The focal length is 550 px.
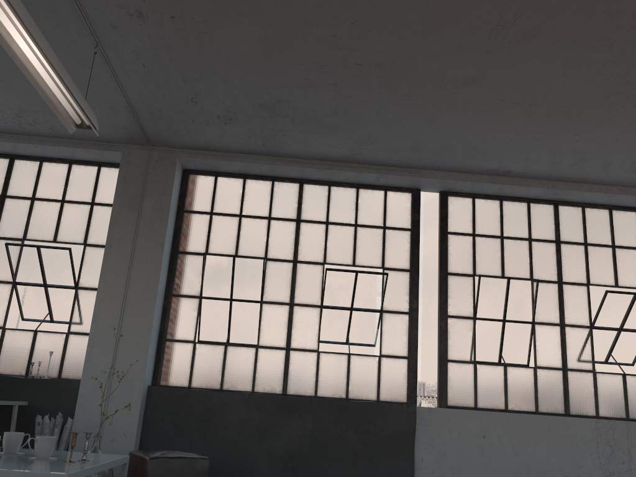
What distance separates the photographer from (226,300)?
5.57m

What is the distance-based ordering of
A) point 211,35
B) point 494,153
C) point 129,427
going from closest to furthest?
point 211,35 < point 129,427 < point 494,153

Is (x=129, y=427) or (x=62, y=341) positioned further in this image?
(x=62, y=341)

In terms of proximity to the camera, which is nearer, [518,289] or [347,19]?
[347,19]

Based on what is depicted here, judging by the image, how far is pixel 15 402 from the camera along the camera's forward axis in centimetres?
476

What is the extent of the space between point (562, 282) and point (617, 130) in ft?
5.68

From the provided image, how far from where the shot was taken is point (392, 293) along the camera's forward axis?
5.68m

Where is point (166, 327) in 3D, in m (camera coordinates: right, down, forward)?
(-1.50, 0.73, 5.43)

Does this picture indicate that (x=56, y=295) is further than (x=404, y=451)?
Yes

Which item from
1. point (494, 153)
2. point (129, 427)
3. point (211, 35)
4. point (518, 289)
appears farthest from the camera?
point (518, 289)

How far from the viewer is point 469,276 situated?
18.9 feet

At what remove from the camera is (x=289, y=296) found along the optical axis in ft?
18.4

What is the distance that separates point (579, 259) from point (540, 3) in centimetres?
332

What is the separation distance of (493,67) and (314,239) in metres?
2.53

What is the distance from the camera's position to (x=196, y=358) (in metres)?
5.39

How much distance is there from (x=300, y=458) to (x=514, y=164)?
11.5 ft

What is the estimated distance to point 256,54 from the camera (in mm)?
4035

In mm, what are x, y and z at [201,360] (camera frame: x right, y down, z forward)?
(-1140, 1045, 5392)

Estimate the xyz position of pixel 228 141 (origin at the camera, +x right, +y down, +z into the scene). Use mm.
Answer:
(-880, -1104, 5400)

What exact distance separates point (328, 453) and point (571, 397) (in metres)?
2.50

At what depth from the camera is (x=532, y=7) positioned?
3400 mm

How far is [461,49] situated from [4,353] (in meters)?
4.91

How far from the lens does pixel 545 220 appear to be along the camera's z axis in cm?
600
